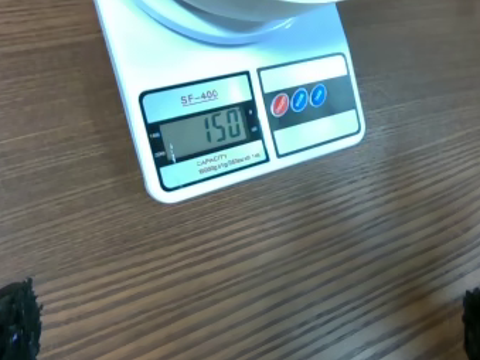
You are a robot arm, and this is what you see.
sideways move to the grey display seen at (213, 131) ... 2.8 centimetres to the left
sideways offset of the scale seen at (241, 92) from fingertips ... 1.3 centimetres to the left
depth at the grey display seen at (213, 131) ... 26.2 centimetres
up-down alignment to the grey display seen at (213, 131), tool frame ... 3.5 centimetres down
